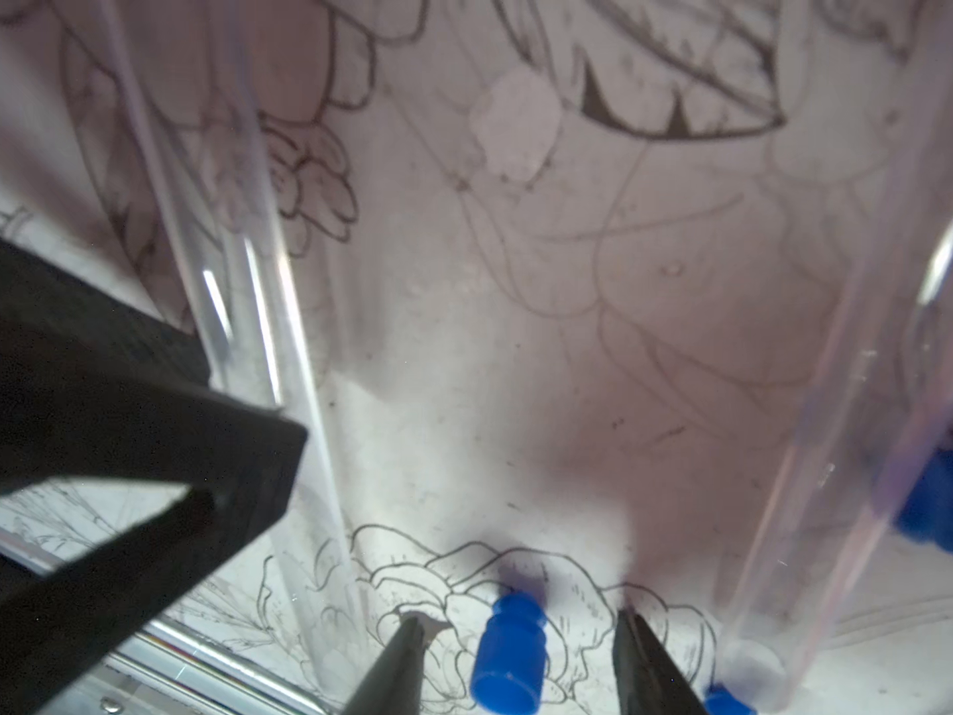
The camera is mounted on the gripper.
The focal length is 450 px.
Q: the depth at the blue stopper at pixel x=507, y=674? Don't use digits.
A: Nine centimetres
